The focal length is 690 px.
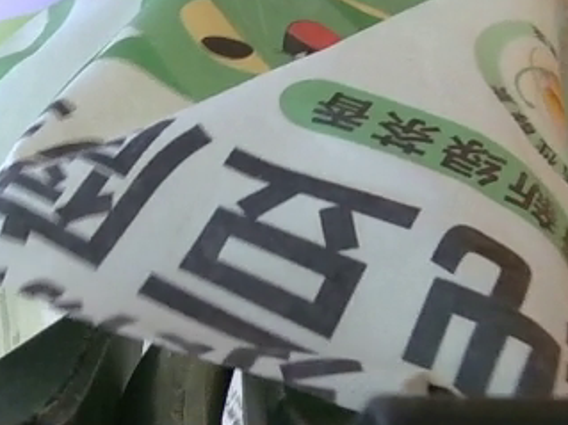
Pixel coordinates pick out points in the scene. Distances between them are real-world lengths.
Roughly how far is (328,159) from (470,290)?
28 mm

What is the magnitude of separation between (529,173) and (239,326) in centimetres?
5.8

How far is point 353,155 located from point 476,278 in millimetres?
26

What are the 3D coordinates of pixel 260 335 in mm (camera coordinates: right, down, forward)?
(-3, 15, 84)

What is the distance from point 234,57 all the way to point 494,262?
0.254 ft

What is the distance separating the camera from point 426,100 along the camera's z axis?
0.119 m

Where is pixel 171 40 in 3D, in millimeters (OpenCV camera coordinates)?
(-24, -36, 142)

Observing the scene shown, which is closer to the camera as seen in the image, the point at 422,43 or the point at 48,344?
the point at 48,344

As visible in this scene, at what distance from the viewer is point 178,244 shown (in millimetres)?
90

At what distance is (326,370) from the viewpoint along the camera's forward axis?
82 mm

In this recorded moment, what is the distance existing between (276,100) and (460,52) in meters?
0.044

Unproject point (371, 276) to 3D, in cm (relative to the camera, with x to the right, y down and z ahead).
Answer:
(1.1, 0.8, 9.0)

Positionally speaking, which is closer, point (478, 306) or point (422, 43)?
point (478, 306)

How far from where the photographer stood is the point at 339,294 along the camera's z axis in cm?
8.8

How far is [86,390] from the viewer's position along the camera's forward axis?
77 millimetres

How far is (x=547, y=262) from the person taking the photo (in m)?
0.101

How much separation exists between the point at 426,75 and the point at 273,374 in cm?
6.6

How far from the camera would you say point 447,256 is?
9.4cm

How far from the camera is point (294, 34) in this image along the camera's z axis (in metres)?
0.164

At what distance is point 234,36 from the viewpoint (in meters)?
0.154
